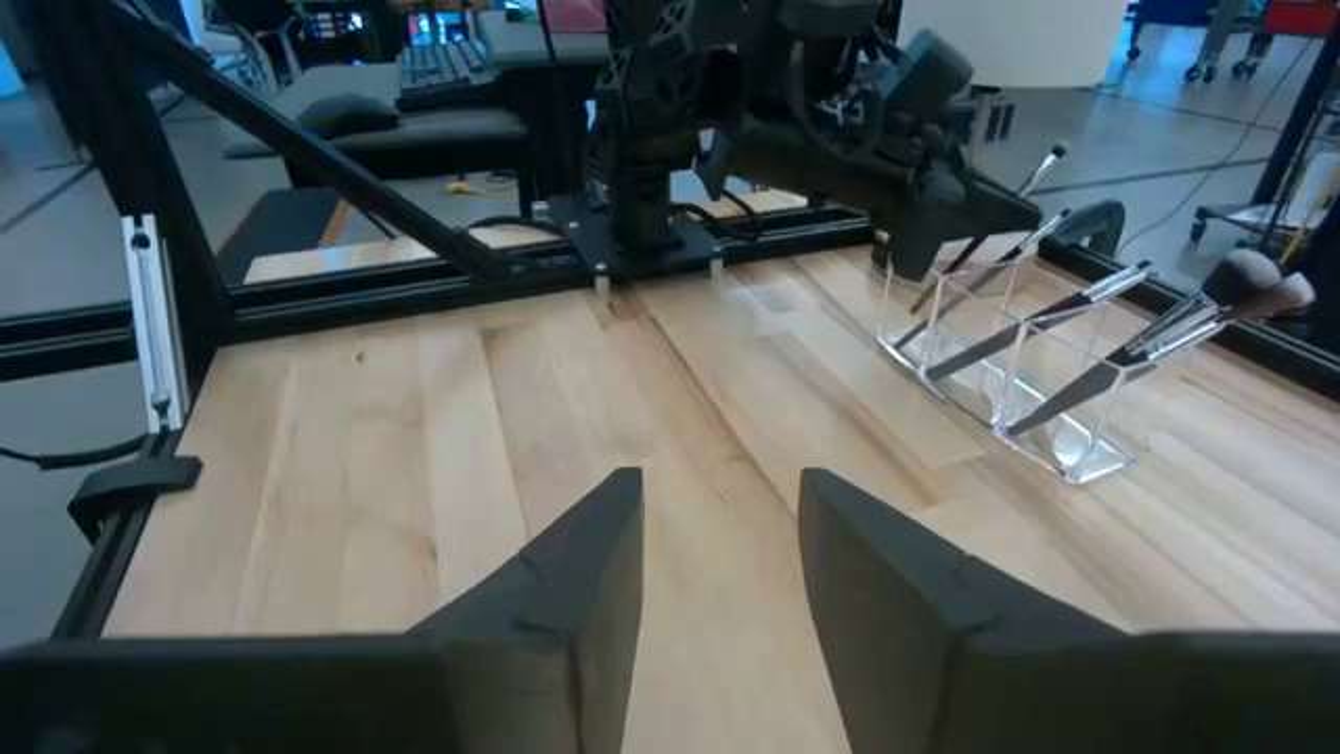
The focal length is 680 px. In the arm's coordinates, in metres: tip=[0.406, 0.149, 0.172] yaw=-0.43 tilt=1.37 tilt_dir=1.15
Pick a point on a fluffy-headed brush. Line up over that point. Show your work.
Fluffy-headed brush: pixel (1202, 315)
Going straight down, the gripper lands: below the picture
Offset right in the picture ≈ 0.262 m
Offset up in the picture ≈ 0.231 m
Picture right, in the arm's axes = (cos(yaw), sin(yaw)) = (cos(-0.43), sin(-0.43)) = (0.909, -0.417)
Picture up, in the arm's axes = (-sin(yaw), cos(yaw)) = (0.417, 0.909)
Move = offset right × picture right + offset up × picture up = 0.262 × (0.909, -0.417) + 0.231 × (0.417, 0.909) = (0.334, 0.101) m
Target = tip + move = (0.406, 0.149) + (0.334, 0.101) = (0.740, 0.250) m
Length of the move = √(0.334² + 0.101²) = 0.349 m
Lined up to begin with (within 0.02 m)? 0.349 ≥ 0.02, so no
